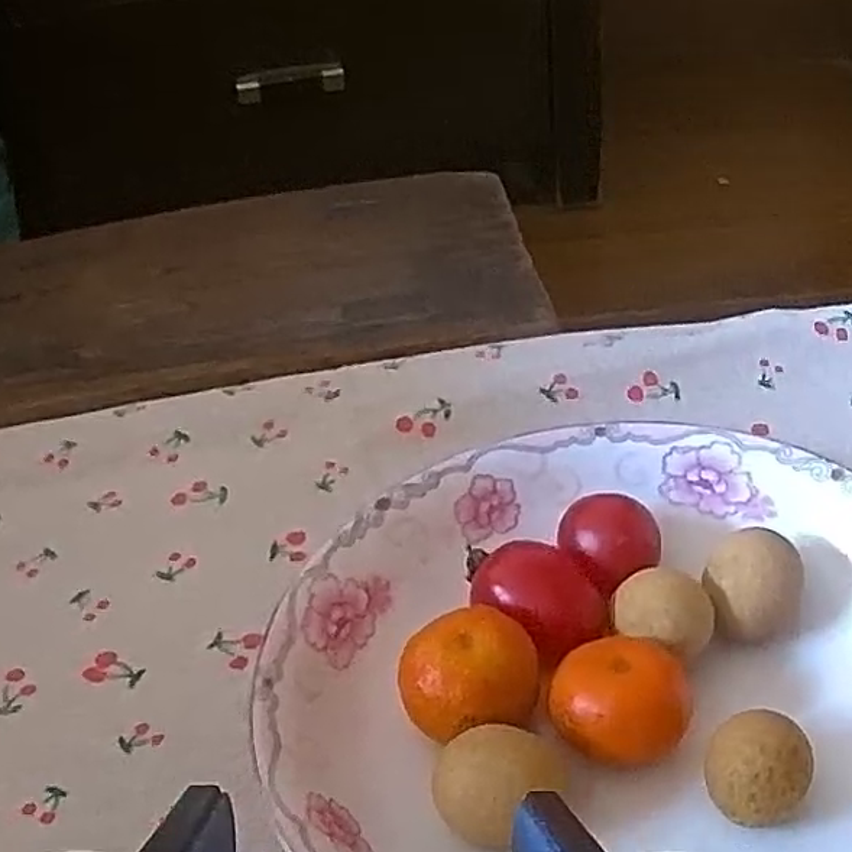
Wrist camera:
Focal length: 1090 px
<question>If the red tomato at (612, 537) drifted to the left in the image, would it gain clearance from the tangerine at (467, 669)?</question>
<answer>No.</answer>
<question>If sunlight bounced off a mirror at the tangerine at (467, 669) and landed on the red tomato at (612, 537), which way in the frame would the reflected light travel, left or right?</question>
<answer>Right.</answer>
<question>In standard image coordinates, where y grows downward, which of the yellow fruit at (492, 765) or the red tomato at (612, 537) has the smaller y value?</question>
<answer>The red tomato.</answer>
